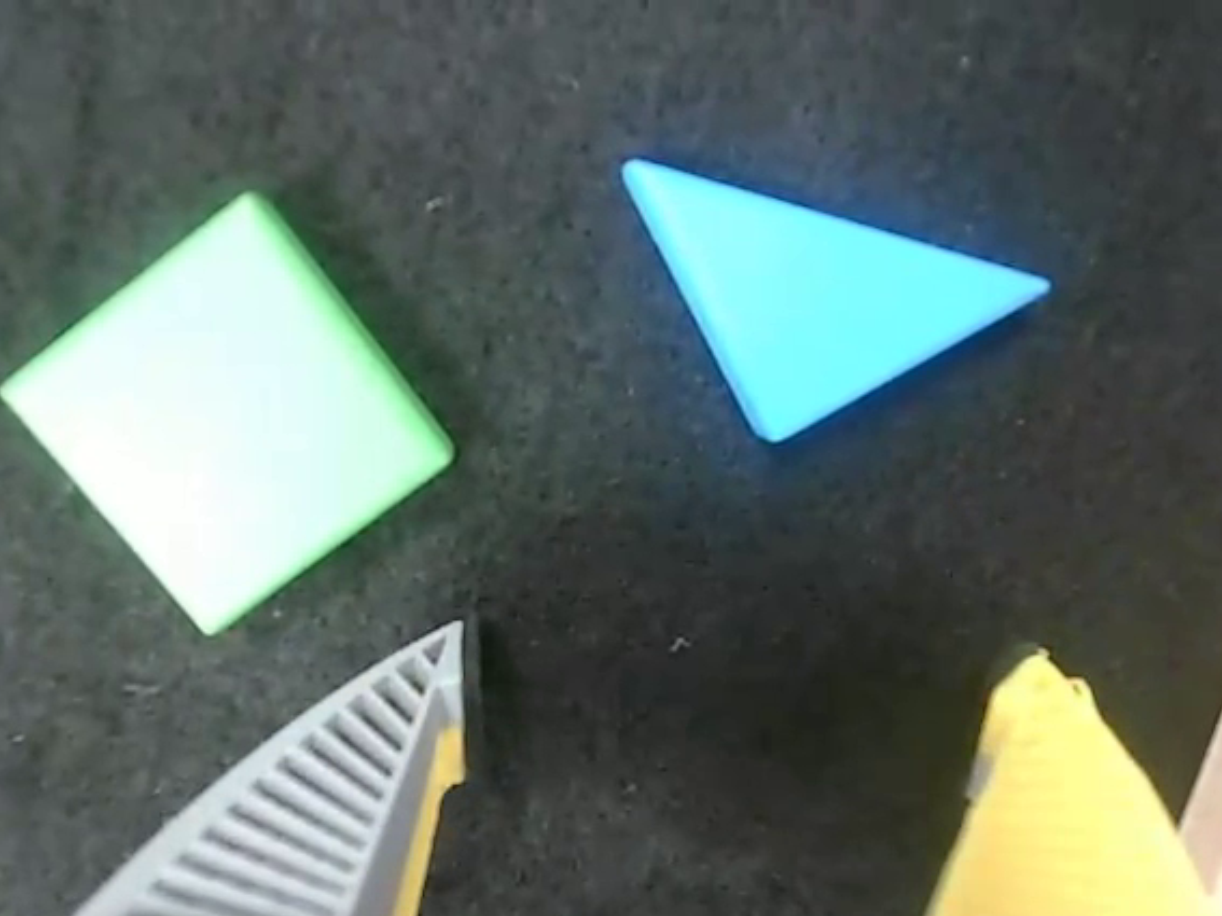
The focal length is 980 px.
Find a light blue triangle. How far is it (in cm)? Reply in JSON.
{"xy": [817, 292], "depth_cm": 10.5}
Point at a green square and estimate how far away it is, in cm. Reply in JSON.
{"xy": [225, 410], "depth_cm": 10.6}
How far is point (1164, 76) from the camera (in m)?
0.109
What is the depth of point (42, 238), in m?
0.111
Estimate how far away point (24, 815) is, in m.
0.127
